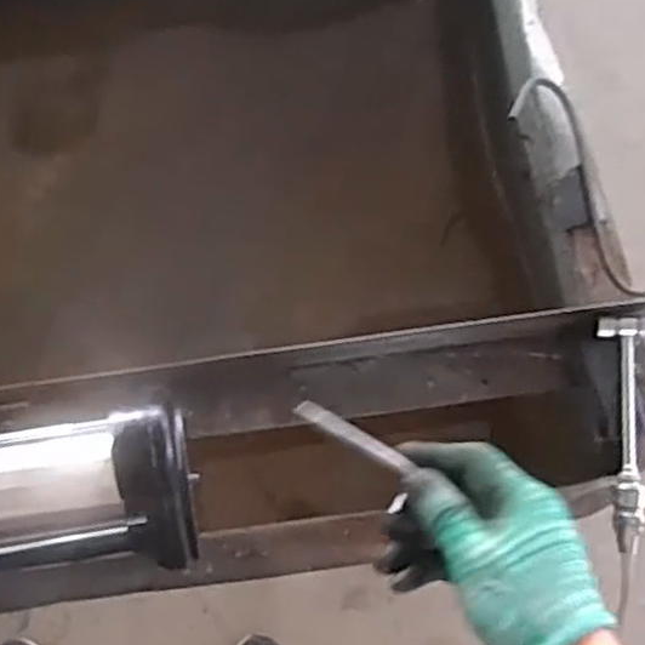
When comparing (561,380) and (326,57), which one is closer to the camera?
(561,380)

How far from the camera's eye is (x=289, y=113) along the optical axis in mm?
875

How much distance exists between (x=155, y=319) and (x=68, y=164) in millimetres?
175

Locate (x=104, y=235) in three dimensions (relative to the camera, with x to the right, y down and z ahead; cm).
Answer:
(-21.6, -8.6, 81.3)

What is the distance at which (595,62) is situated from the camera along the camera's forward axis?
169.0 cm

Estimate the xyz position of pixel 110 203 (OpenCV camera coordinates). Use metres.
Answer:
(-0.209, -0.117, 0.812)

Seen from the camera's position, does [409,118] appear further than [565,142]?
Yes

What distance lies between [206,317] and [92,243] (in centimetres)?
14.2

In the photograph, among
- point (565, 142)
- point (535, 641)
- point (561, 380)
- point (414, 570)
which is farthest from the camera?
point (565, 142)

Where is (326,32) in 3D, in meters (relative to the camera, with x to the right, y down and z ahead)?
(0.000, -0.285, 0.862)

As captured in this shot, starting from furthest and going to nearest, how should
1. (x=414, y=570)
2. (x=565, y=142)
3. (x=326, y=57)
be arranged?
(x=326, y=57), (x=565, y=142), (x=414, y=570)

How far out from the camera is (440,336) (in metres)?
0.660

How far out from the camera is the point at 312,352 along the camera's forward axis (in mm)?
637

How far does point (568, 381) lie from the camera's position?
666mm

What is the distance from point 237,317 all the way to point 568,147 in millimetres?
354

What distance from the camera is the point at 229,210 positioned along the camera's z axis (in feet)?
2.863

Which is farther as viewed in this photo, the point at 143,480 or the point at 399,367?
the point at 399,367

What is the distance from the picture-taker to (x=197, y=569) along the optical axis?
59.4 cm

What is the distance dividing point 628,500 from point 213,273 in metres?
0.453

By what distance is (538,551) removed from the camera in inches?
17.58

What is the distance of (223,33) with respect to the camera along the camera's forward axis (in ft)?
2.704

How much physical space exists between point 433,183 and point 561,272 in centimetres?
24.3

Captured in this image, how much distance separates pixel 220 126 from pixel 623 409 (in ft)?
1.518
